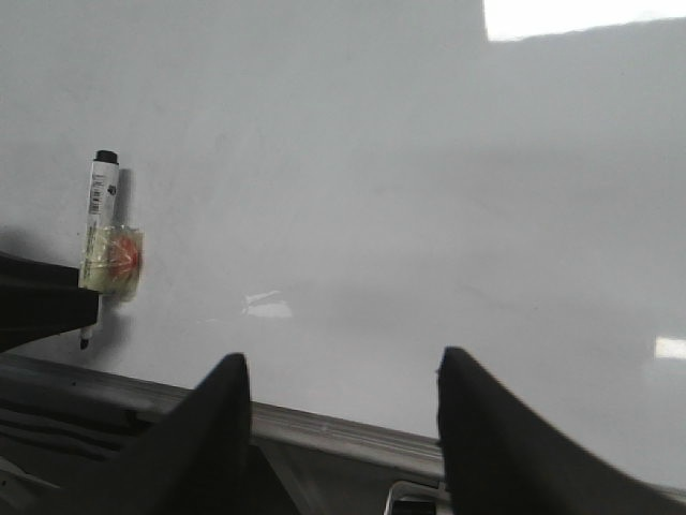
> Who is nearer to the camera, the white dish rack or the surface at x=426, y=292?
No white dish rack in view
